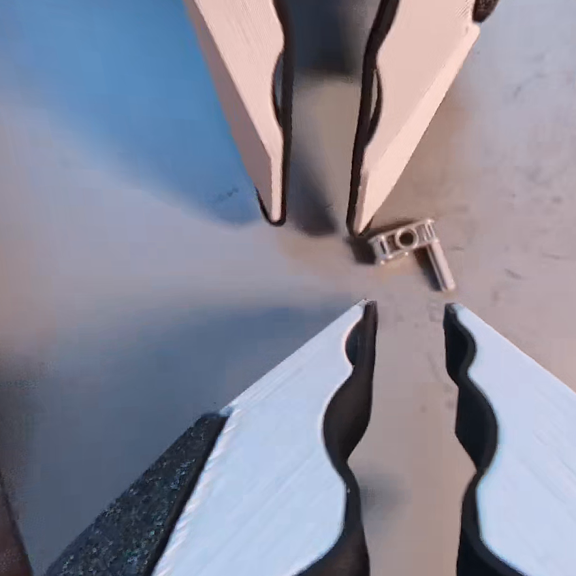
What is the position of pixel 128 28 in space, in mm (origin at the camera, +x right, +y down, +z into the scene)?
(-48, -83, 207)

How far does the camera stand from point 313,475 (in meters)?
0.081

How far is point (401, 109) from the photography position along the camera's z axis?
0.142 m

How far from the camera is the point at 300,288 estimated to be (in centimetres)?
17.6

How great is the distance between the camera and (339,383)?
4.02 inches

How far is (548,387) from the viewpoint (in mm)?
92

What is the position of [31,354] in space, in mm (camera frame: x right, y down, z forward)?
(-74, 22, 182)

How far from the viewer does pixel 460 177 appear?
0.179 metres

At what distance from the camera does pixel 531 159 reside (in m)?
0.177

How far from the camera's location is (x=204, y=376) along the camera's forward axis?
0.567ft

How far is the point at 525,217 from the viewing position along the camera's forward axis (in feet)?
0.564
